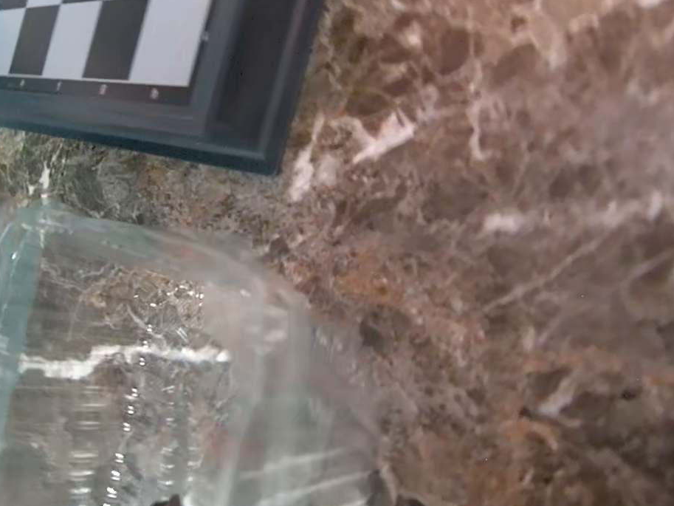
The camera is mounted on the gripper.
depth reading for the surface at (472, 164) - 14 cm
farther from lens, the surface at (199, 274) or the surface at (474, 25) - the surface at (199, 274)
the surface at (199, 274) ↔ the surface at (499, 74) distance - 11 cm
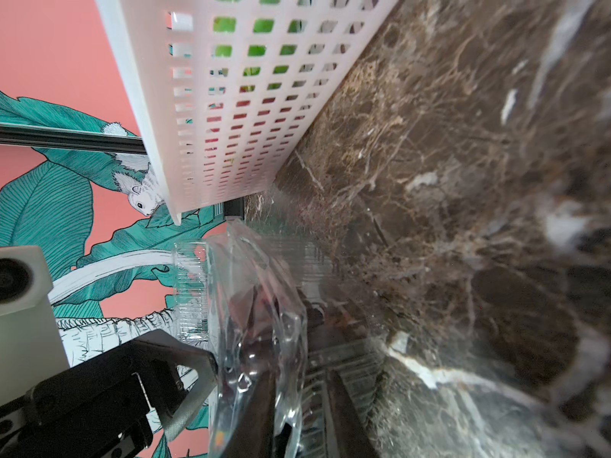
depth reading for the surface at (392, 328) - 13 cm
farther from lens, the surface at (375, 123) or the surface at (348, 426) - the surface at (375, 123)
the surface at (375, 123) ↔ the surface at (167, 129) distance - 10 cm
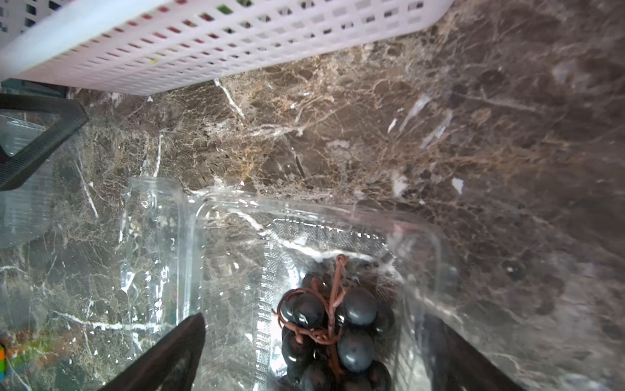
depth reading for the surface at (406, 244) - 14 cm
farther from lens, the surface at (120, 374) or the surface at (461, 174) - the surface at (461, 174)
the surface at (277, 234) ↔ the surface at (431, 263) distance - 11 cm
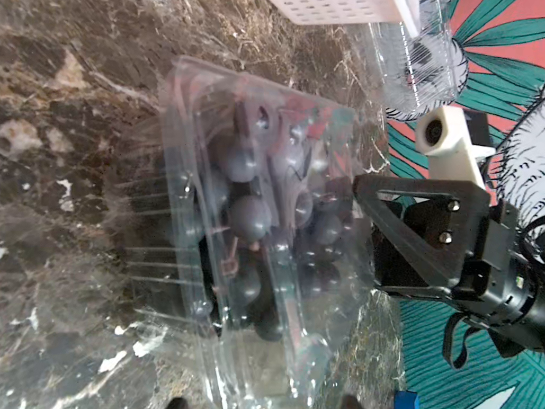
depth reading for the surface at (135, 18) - 18 cm
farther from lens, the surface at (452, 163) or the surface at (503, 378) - the surface at (503, 378)
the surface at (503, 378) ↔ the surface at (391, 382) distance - 23 cm
